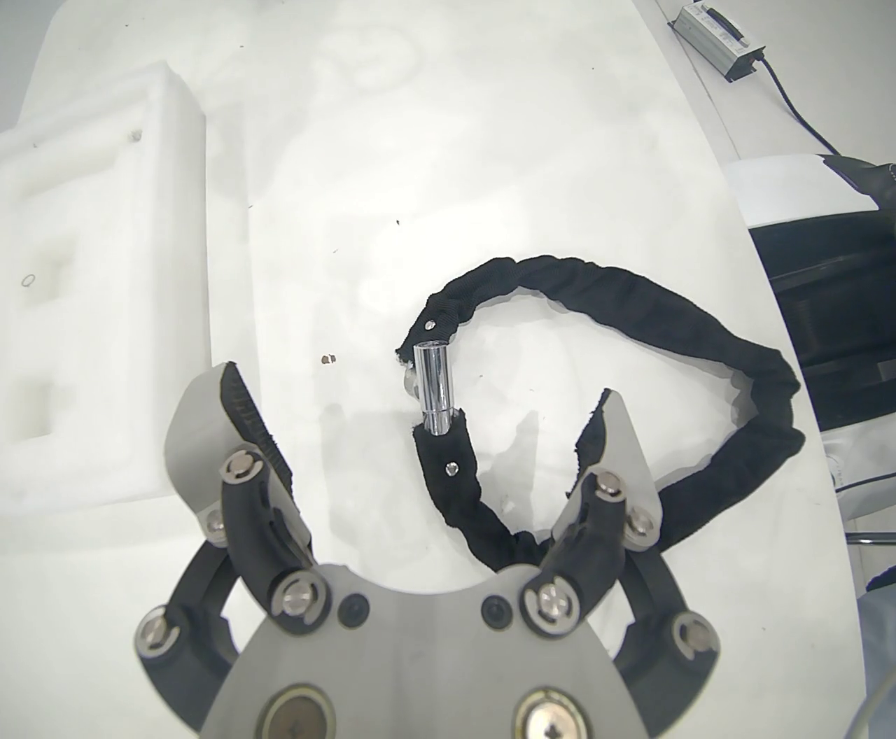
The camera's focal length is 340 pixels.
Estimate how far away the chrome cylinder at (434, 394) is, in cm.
17.9
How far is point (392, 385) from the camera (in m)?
0.209
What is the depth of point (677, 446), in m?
0.189
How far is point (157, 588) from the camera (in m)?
0.196
